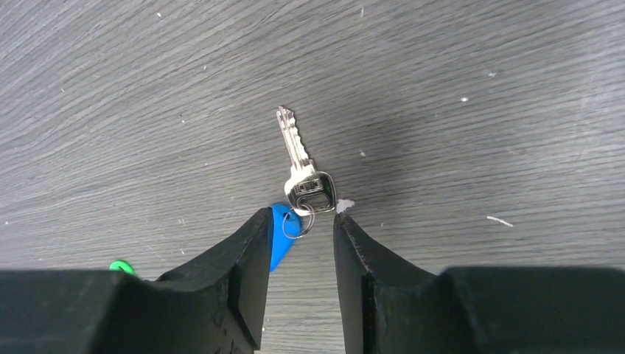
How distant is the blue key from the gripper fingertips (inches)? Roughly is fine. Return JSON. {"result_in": 1}
